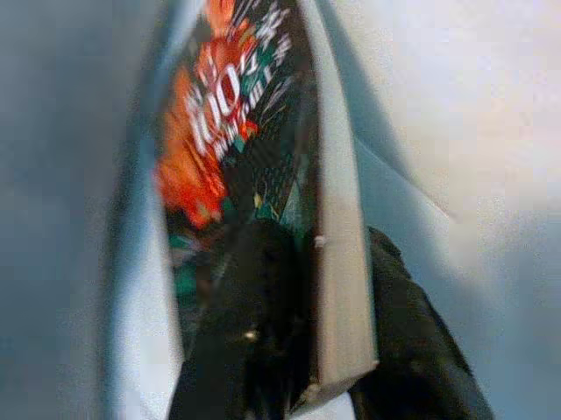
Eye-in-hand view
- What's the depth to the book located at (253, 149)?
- Somewhere near 13.1cm.
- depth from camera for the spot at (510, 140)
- That's 8.9cm.
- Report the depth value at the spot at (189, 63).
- About 20.3cm.
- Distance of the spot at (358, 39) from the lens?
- 11.5cm or so.
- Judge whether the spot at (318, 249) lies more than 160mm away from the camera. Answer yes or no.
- no
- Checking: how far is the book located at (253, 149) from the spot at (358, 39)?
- Around 5.1cm.
